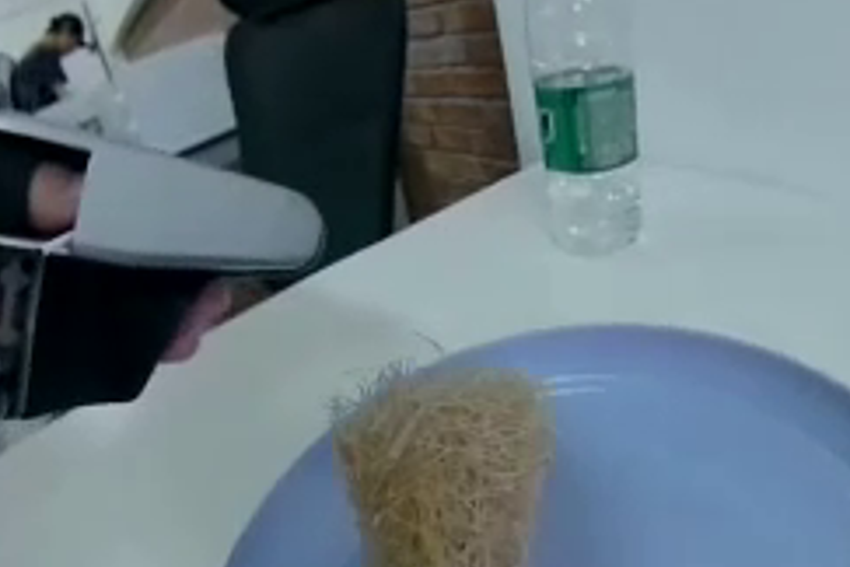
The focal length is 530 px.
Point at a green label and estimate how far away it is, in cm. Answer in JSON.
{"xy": [589, 117], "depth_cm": 29.9}
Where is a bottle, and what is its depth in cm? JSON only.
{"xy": [571, 15], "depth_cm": 28.1}
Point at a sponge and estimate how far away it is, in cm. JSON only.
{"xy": [438, 456], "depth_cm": 10.1}
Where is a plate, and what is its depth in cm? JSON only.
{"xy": [718, 477], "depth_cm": 19.2}
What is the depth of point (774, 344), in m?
0.25
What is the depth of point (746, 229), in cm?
34.6
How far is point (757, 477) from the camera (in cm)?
18.5
